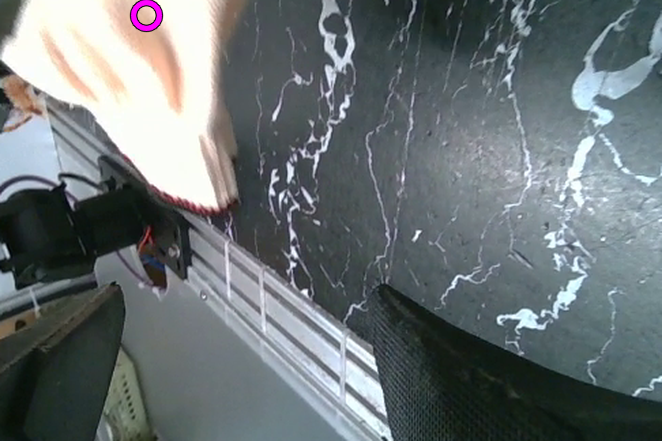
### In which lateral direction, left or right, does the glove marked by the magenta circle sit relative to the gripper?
left

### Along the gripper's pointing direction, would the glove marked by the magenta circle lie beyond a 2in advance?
yes

